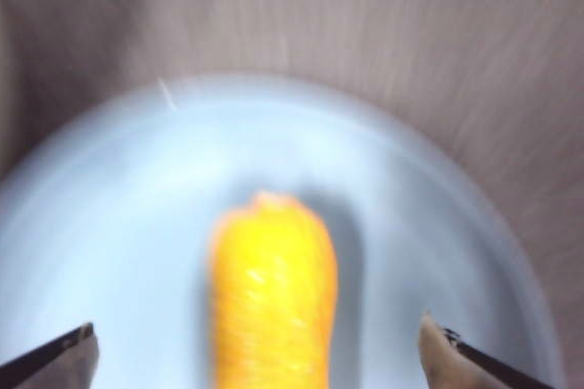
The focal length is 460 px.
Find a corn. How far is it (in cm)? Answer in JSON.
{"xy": [271, 361], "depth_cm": 12.8}
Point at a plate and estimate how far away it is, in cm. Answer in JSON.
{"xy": [108, 236], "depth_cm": 17.9}
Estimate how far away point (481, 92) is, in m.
0.166
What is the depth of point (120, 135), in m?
0.167
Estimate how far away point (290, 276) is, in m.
0.129
